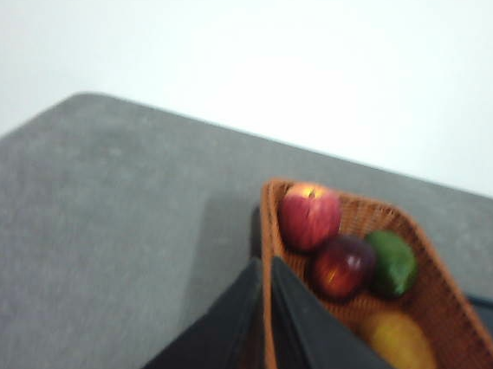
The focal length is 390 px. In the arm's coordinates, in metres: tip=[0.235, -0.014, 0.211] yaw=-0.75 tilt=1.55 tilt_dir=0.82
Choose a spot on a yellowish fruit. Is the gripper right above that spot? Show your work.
Yellowish fruit: at (400, 343)
Where the gripper would land: below the image
Offset right in the image ≈ 0.138 m
Offset up in the image ≈ 0.127 m
Image right, in the arm's axes = (cos(yaw), sin(yaw)) = (cos(-0.75), sin(-0.75)) = (0.732, -0.682)
Image up, in the arm's axes = (-sin(yaw), cos(yaw)) = (0.682, 0.732)
Move = offset right * image right + offset up * image up = 0.138 * (0.732, -0.682) + 0.127 * (0.682, 0.732) = (0.188, -0.001) m
New position = tip + move = (0.235, -0.014) + (0.188, -0.001) = (0.423, -0.015) m
Distance to move = sqrt(0.188^2 + (-0.001)^2) = 0.188 m
Lined up (within 0.02 m)? 0.188 >= 0.02, so no
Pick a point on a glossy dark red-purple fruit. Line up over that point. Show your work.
Glossy dark red-purple fruit: at (340, 266)
Where the gripper would land: below the image
Offset right in the image ≈ 0.102 m
Offset up in the image ≈ 0.207 m
Image right, in the arm's axes = (cos(yaw), sin(yaw)) = (cos(-0.75), sin(-0.75)) = (0.732, -0.682)
Image up, in the arm's axes = (-sin(yaw), cos(yaw)) = (0.682, 0.732)
Move = offset right * image right + offset up * image up = 0.102 * (0.732, -0.682) + 0.207 * (0.682, 0.732) = (0.216, 0.082) m
New position = tip + move = (0.235, -0.014) + (0.216, 0.082) = (0.451, 0.068) m
Distance to move = sqrt(0.216^2 + 0.082^2) = 0.231 m
Lined up already (within 0.02 m)? 0.231 >= 0.02, so no
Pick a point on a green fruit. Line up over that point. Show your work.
Green fruit: at (392, 263)
Where the gripper would land: below the image
Offset right in the image ≈ 0.160 m
Offset up in the image ≈ 0.231 m
Image right, in the arm's axes = (cos(yaw), sin(yaw)) = (cos(-0.75), sin(-0.75)) = (0.732, -0.682)
Image up, in the arm's axes = (-sin(yaw), cos(yaw)) = (0.682, 0.732)
Move = offset right * image right + offset up * image up = 0.160 * (0.732, -0.682) + 0.231 * (0.682, 0.732) = (0.275, 0.060) m
New position = tip + move = (0.235, -0.014) + (0.275, 0.060) = (0.510, 0.046) m
Distance to move = sqrt(0.275^2 + 0.060^2) = 0.281 m
Lined up already (within 0.02 m)? 0.281 >= 0.02, so no
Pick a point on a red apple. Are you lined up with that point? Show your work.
Red apple: at (311, 216)
Where the gripper would land: below the image
Offset right in the image ≈ 0.075 m
Offset up in the image ≈ 0.264 m
Image right, in the arm's axes = (cos(yaw), sin(yaw)) = (cos(-0.75), sin(-0.75)) = (0.732, -0.682)
Image up, in the arm's axes = (-sin(yaw), cos(yaw)) = (0.682, 0.732)
Move = offset right * image right + offset up * image up = 0.075 * (0.732, -0.682) + 0.264 * (0.682, 0.732) = (0.235, 0.142) m
New position = tip + move = (0.235, -0.014) + (0.235, 0.142) = (0.470, 0.128) m
Distance to move = sqrt(0.235^2 + 0.142^2) = 0.275 m
Lined up (within 0.02 m)? 0.275 >= 0.02, so no
